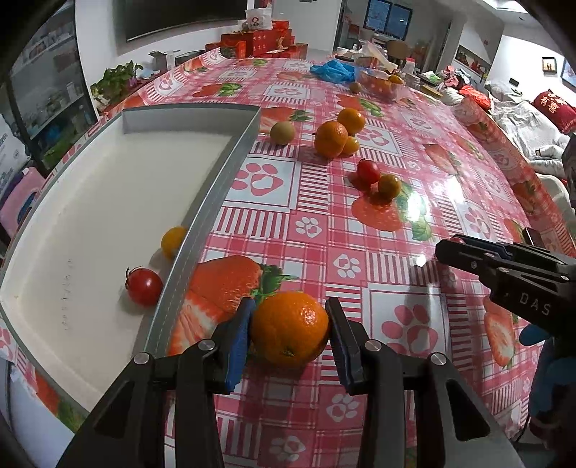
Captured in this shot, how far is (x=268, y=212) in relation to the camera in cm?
16.9

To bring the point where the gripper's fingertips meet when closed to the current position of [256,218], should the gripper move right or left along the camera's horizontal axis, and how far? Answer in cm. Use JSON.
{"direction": "left", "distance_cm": 2.6}

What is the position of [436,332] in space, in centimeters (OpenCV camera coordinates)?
(10.7, 6.3, 12.8)

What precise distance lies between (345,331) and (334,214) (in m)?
0.109

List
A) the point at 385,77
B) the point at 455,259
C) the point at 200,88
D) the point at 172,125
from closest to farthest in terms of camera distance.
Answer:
the point at 455,259 < the point at 172,125 < the point at 200,88 < the point at 385,77

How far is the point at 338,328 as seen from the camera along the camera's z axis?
0.292 feet

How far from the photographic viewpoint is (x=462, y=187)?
227 millimetres

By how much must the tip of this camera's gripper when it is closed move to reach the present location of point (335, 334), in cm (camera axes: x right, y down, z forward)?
(2.0, 0.3, -4.1)

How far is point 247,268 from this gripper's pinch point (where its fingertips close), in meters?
0.037

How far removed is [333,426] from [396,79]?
0.571 metres

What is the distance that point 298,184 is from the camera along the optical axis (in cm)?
19.0

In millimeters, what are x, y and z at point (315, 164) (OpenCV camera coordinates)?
(25, -81, 208)

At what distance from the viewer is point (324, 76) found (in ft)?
1.244

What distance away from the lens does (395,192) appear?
180 millimetres

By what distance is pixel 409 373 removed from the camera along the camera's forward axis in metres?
0.062

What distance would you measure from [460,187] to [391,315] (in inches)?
8.80

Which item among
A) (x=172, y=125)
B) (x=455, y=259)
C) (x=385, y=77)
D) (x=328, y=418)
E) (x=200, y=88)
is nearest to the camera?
(x=328, y=418)

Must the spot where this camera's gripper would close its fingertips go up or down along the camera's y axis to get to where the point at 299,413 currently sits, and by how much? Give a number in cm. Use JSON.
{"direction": "down", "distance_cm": 5.9}

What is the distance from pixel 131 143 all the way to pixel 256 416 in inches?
12.29

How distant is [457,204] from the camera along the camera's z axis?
206 millimetres

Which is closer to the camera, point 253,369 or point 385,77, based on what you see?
point 253,369

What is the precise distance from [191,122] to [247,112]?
0.239 ft

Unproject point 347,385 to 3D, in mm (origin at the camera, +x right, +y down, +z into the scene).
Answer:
(20, 48, 64)

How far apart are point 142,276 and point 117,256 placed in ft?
0.174

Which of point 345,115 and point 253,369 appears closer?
point 253,369

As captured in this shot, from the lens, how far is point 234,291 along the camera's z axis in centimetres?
13.5

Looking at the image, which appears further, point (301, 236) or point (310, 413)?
point (301, 236)
